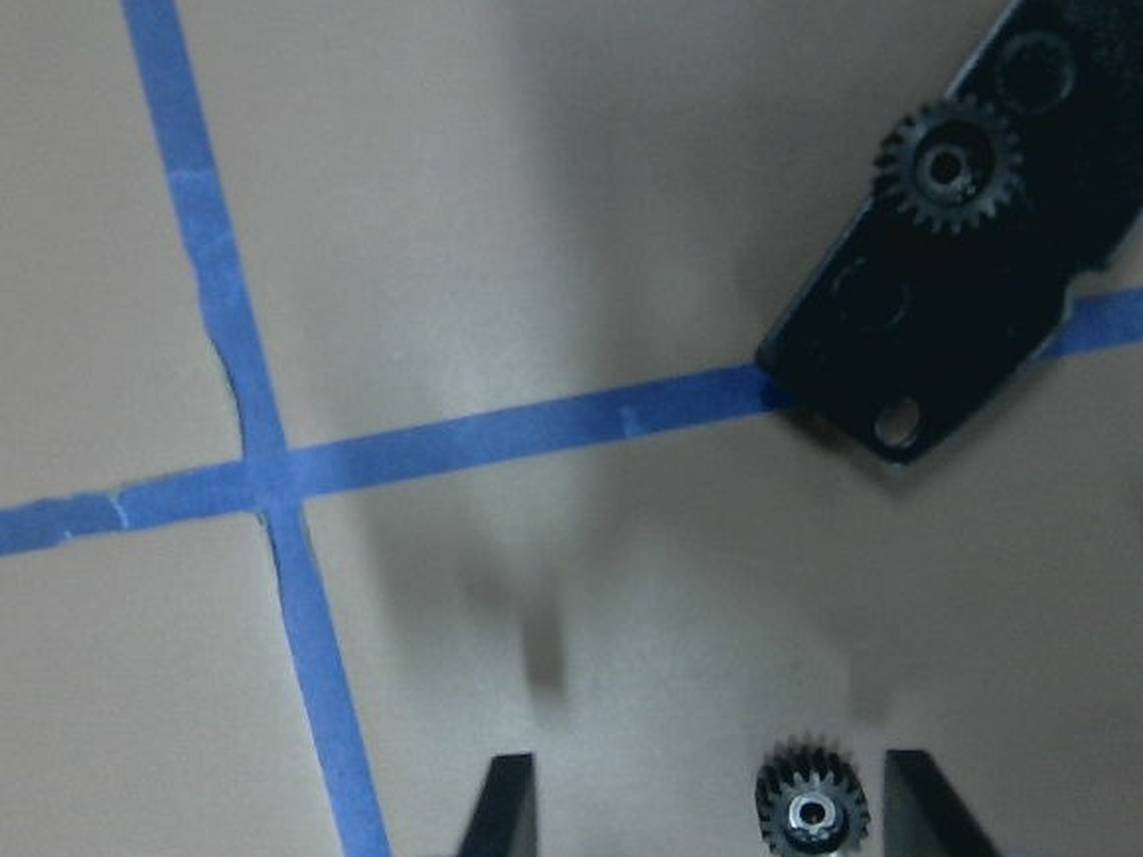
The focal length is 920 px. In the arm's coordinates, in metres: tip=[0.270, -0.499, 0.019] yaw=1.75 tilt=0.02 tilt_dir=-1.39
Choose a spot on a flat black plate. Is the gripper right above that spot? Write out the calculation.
Flat black plate: at (1053, 214)
Where the gripper would land: (702, 741)
Offset right in the image: about 0.060 m
Offset up in the image: about 0.100 m
Image right, in the arm's axes = (cos(yaw), sin(yaw)) = (cos(1.75), sin(1.75)) = (-0.178, 0.984)
Image up, in the arm's axes = (-sin(yaw), cos(yaw)) = (-0.984, -0.178)
Move = offset right * image right + offset up * image up = 0.060 * (-0.178, 0.984) + 0.100 * (-0.984, -0.178) = (-0.109, 0.041) m
Target = tip + move = (0.270, -0.499) + (-0.109, 0.041) = (0.161, -0.458) m
Length of the move = sqrt((-0.109)^2 + 0.041^2) = 0.116 m
Lined up (within 0.02 m)? 0.116 >= 0.02, so no
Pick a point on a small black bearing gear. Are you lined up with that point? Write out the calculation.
Small black bearing gear: at (814, 806)
Where the gripper would land: (702, 741)
Offset right in the image: about 0.021 m
Offset up in the image: about -0.012 m
Image right, in the arm's axes = (cos(yaw), sin(yaw)) = (cos(1.75), sin(1.75)) = (-0.178, 0.984)
Image up, in the arm's axes = (-sin(yaw), cos(yaw)) = (-0.984, -0.178)
Move = offset right * image right + offset up * image up = 0.021 * (-0.178, 0.984) + (-0.012) * (-0.984, -0.178) = (0.008, 0.023) m
Target = tip + move = (0.270, -0.499) + (0.008, 0.023) = (0.278, -0.476) m
Length of the move = sqrt(0.008^2 + 0.023^2) = 0.024 m
Lined up (within 0.02 m)? 0.024 >= 0.02, so no
